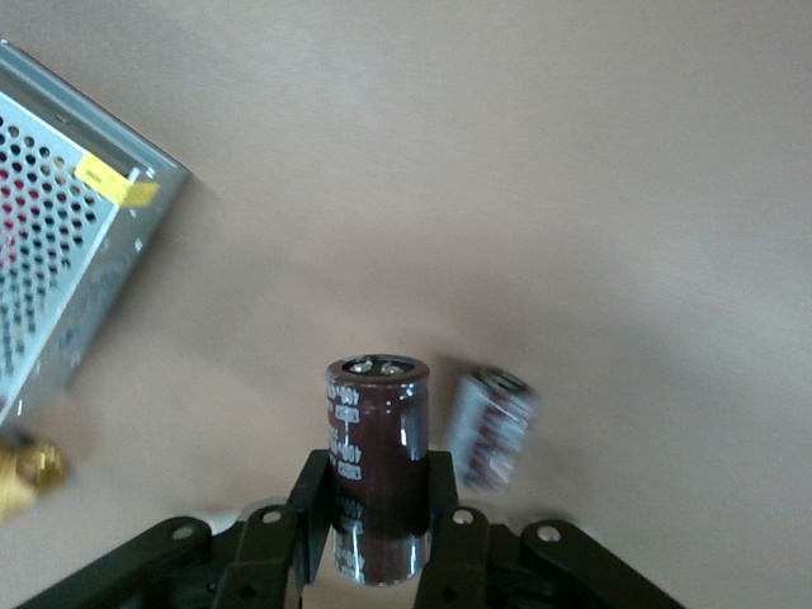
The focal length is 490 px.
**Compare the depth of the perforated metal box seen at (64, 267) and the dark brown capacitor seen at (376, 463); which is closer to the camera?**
The dark brown capacitor.

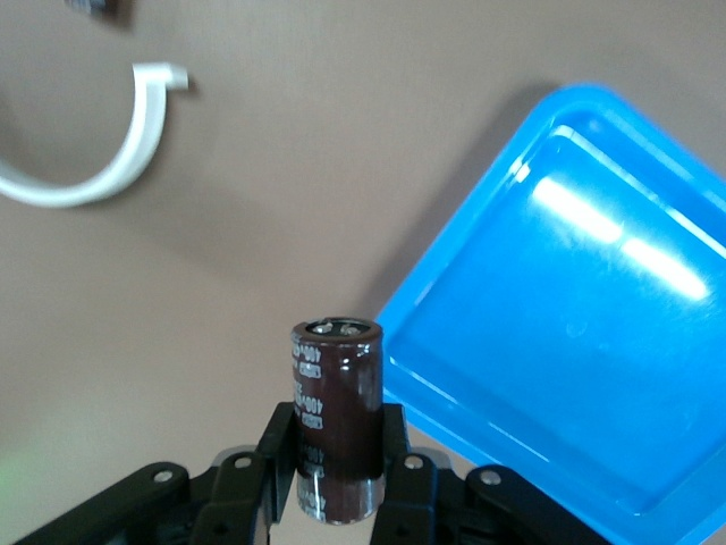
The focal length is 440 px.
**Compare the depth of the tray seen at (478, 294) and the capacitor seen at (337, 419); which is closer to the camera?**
The capacitor.

